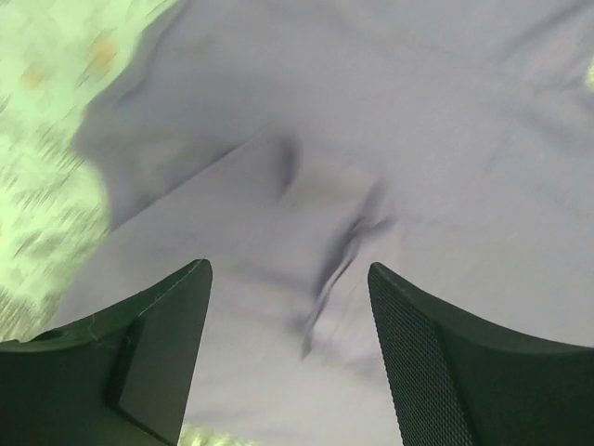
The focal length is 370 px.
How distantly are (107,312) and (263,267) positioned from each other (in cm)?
15.1

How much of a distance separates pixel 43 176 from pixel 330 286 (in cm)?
19.3

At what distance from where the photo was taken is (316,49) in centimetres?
20.4

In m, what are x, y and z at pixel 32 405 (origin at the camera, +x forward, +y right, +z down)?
(0.053, -0.038, 0.027)

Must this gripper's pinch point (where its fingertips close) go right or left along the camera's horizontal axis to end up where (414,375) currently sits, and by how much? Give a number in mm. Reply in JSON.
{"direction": "right", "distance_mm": 33}

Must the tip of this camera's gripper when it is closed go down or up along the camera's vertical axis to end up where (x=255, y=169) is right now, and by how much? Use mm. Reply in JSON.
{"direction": "up", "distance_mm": 52}

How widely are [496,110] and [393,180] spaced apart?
0.073m

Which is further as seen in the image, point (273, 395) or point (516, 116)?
point (273, 395)

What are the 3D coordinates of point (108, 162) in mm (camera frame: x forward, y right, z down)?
(217, -109, -39)

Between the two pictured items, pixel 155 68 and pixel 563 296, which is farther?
pixel 563 296

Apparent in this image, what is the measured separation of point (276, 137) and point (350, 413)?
20.9cm

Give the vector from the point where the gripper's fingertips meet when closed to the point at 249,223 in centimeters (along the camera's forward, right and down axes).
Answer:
(8.1, -2.4, -2.0)

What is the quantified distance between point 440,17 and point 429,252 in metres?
0.140

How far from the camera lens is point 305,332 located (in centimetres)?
25.4

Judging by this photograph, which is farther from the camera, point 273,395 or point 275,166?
point 273,395

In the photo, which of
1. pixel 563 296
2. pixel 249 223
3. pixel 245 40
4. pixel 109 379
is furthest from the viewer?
pixel 563 296

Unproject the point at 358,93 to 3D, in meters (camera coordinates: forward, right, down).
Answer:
(0.211, 0.040, -0.077)

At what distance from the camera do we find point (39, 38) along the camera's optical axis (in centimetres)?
19.8

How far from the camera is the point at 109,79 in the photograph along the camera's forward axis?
0.205 metres

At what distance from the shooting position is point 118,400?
0.072 m

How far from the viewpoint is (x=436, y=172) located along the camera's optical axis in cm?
22.6

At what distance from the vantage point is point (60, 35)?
198mm

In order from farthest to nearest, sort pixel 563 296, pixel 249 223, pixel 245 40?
1. pixel 563 296
2. pixel 249 223
3. pixel 245 40

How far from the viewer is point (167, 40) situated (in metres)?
0.200

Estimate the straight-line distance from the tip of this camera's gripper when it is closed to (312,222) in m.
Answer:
0.086

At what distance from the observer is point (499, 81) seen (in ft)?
0.693

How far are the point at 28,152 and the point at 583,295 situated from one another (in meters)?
0.376
